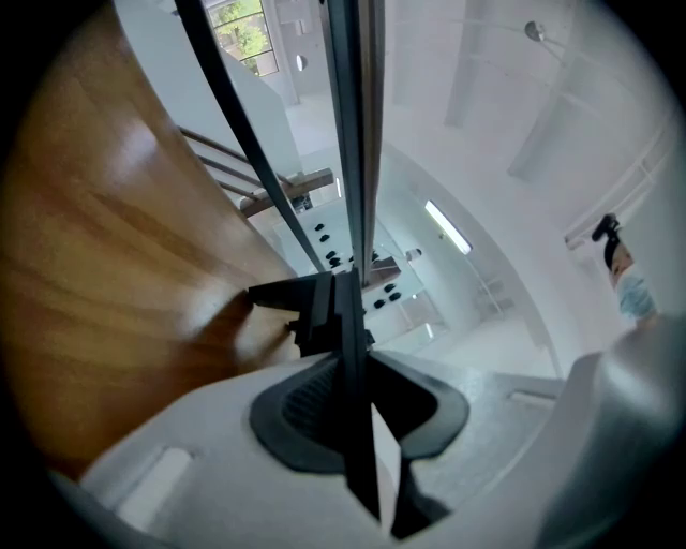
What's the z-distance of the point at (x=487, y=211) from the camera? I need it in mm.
1331 mm

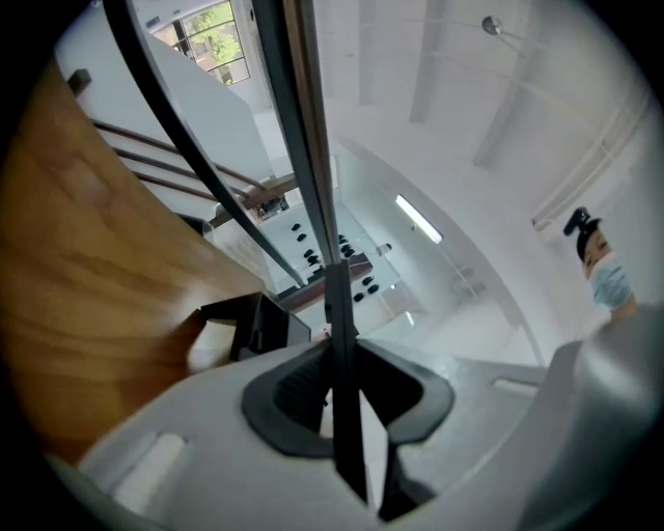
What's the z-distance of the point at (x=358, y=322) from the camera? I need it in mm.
3636 mm

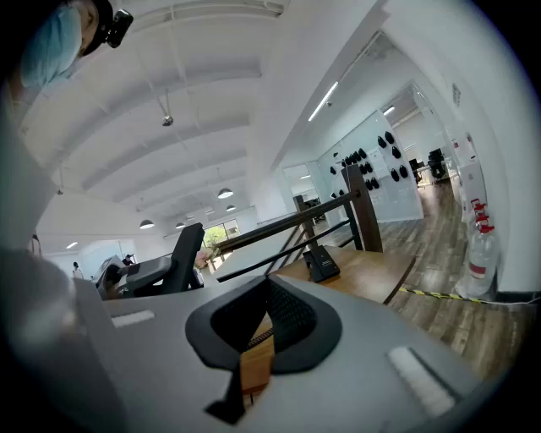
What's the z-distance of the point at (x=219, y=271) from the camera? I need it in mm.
2162 mm

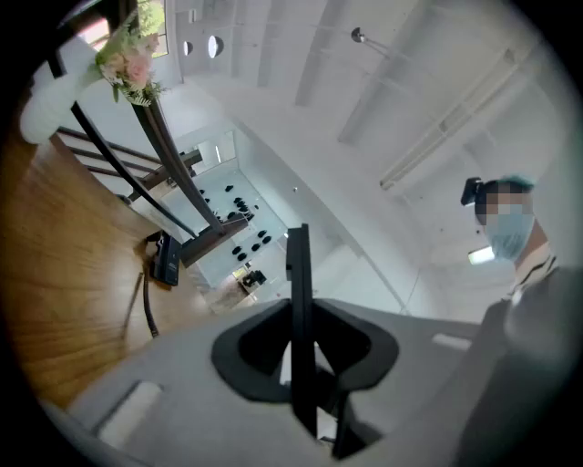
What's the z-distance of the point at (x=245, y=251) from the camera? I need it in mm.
3397 mm

